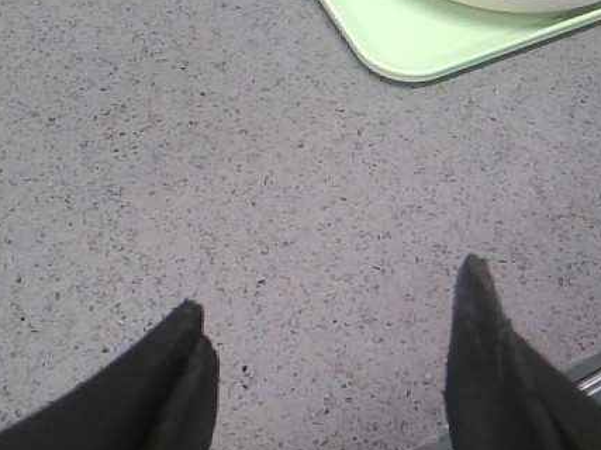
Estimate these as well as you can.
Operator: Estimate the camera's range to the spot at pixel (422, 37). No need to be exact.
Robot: around 16 inches
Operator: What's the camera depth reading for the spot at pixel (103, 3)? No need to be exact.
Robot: around 17 inches
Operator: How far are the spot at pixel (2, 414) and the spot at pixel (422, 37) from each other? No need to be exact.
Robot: around 11 inches
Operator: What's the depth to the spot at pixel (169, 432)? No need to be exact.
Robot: around 4 inches
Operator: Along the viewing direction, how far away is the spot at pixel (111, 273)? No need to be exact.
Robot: around 13 inches
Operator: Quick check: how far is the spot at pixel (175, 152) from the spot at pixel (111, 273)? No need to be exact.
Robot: around 3 inches
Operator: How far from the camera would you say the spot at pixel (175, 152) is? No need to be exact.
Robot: around 14 inches
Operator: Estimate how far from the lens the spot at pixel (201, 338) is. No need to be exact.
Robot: around 4 inches
